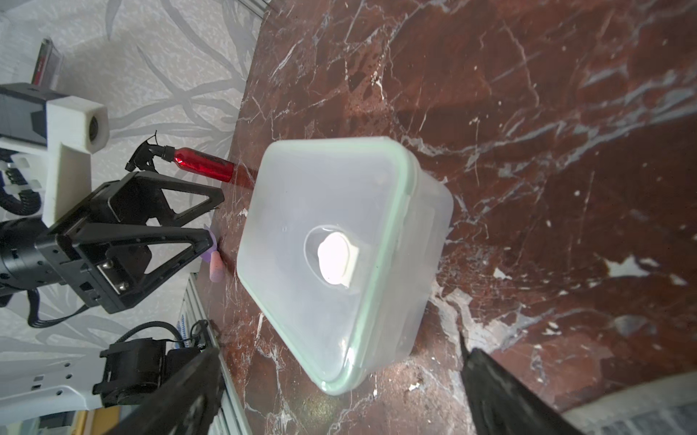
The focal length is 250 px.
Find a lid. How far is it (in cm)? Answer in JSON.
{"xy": [332, 187], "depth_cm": 16.3}
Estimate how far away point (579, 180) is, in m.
0.128
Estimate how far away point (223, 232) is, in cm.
56.1
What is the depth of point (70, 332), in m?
0.592
